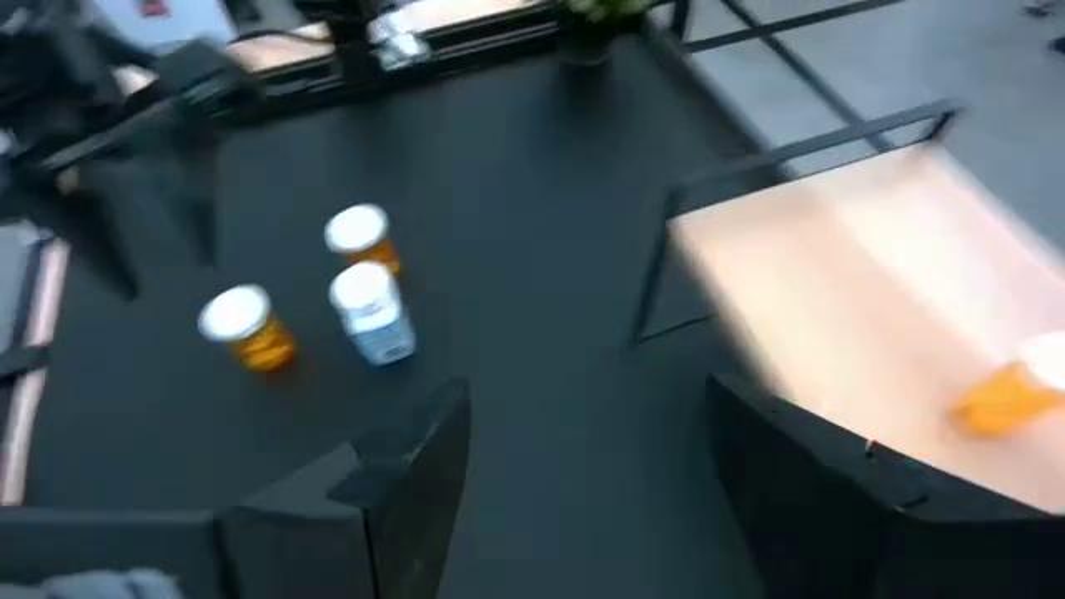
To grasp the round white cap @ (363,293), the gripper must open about 0.047 meters.
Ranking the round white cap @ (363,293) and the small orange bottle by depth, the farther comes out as the round white cap.
